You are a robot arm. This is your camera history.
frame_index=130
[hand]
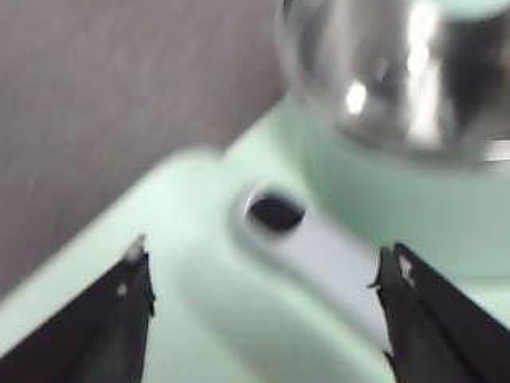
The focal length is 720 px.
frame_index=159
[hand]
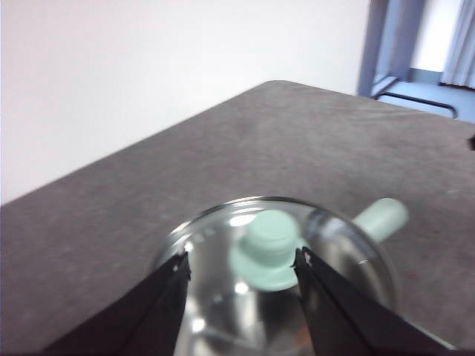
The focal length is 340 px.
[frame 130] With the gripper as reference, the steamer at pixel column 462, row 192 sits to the right.
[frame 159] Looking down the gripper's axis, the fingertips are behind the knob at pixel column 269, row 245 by 61 mm.
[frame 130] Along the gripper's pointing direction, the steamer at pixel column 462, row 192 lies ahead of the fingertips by 131 mm.
